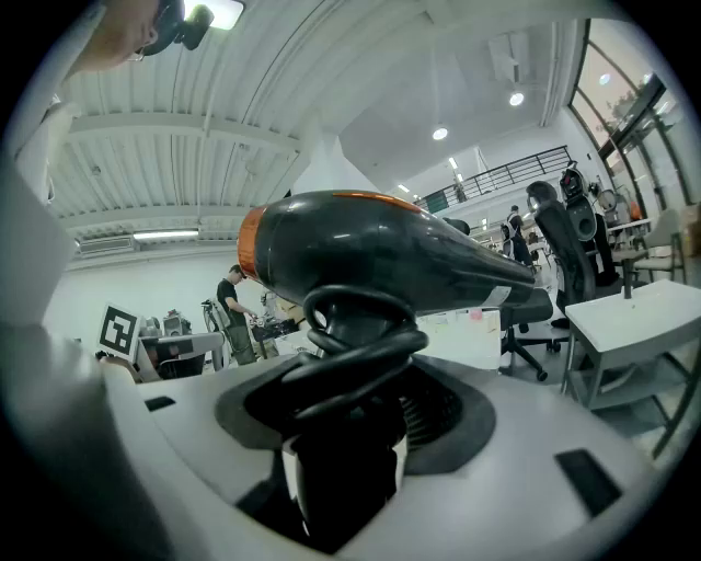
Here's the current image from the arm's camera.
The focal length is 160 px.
Question: What is the true 3D distance from the surface at (435, 183) to the surface at (274, 156)?
A. 12.8ft
B. 20.3ft
C. 32.4ft
Answer: B. 20.3ft

Question: What is the true 3D distance from the surface at (447, 153) to the surface at (315, 247)?
A. 65.9ft
B. 33.1ft
C. 46.7ft
D. 23.4ft
Answer: D. 23.4ft

Question: What is the true 3D distance from the surface at (324, 133) to the surface at (314, 250)?
A. 3.8ft
B. 6.3ft
Answer: B. 6.3ft

Question: Which is farther out, the surface at (447, 153) or the surface at (274, 156)?
A. the surface at (447, 153)
B. the surface at (274, 156)
Answer: A. the surface at (447, 153)

Question: What's the depth of the surface at (435, 183) in this frame?
A. 35.3ft
B. 10.1ft
C. 18.9ft
D. 5.4ft
Answer: C. 18.9ft

Question: Okay, the surface at (314, 250) versus the surface at (251, 185): which one's closer to the camera?
A. the surface at (314, 250)
B. the surface at (251, 185)
Answer: A. the surface at (314, 250)

Question: How far is the surface at (324, 133) from where the picture was taken?
A. 9.0ft
B. 4.4ft
C. 6.3ft
Answer: B. 4.4ft

Question: What's the camera depth reading for the surface at (315, 247)?
A. 0.1ft
B. 0.5ft
C. 0.3ft
Answer: C. 0.3ft

